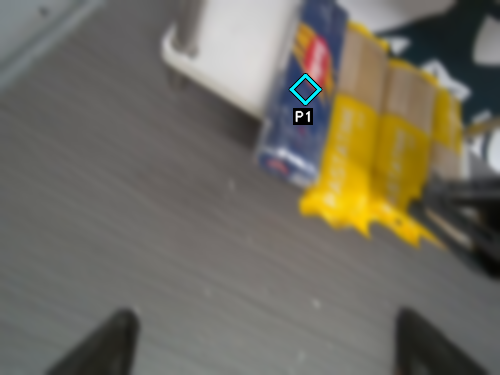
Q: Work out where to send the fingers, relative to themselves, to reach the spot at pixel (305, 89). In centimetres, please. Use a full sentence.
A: The gripper-frame move from the fingertips to the spot at pixel (305, 89) is 5.1 centimetres to the right, 3.4 centimetres up and 24.0 centimetres forward.
